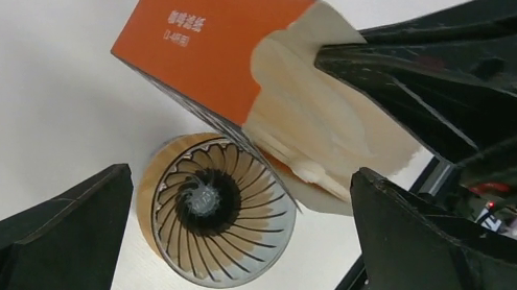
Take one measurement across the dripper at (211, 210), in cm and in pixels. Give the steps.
Actual size ≈ 12.9 cm
Edge pixels: (154, 156), (270, 266)
Size in pixels = √((270 − 154)² + (266 − 156)²) = 160 px
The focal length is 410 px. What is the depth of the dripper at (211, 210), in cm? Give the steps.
Depth = focal length × actual size / size in pixels = 410 × 12.9 / 160 = 33.1 cm
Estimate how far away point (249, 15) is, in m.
0.169
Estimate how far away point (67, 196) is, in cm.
11.0
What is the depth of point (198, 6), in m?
0.195
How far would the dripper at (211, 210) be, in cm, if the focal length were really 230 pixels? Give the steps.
Depth = focal length × actual size / size in pixels = 230 × 12.9 / 160 = 18.5 cm
